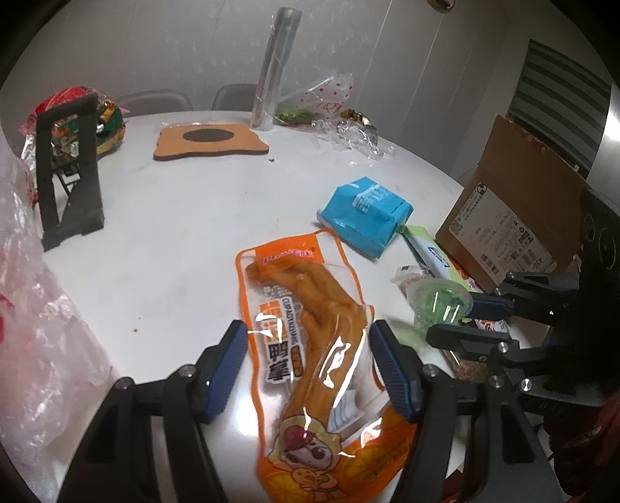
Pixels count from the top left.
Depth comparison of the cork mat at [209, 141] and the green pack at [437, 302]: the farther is the cork mat.
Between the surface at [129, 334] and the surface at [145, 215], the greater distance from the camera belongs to the surface at [145, 215].
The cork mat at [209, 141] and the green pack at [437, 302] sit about 38.5 centimeters from each other.
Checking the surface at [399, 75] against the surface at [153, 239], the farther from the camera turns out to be the surface at [399, 75].
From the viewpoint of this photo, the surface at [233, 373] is 9.4 centimeters away.
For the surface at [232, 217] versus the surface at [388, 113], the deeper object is the surface at [388, 113].
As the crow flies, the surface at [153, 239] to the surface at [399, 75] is 153.7 centimeters.
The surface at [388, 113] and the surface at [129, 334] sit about 158.3 centimeters from each other.
